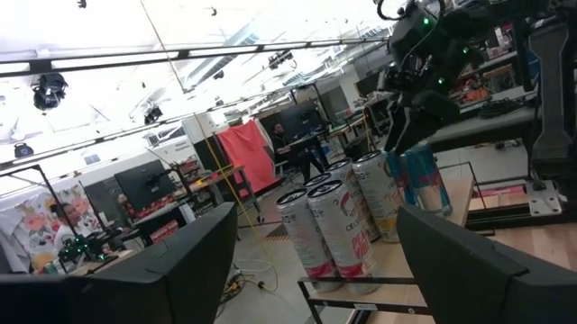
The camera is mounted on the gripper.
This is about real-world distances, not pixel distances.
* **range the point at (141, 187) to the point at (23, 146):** 231.8 cm.
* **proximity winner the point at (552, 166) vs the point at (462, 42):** The point at (462, 42).
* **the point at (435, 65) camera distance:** 46.3 cm.
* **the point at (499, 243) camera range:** 7.3 cm.
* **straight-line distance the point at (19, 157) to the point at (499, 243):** 523.0 cm.
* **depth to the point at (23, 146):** 389.2 cm.
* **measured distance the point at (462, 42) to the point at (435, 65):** 5.3 cm.
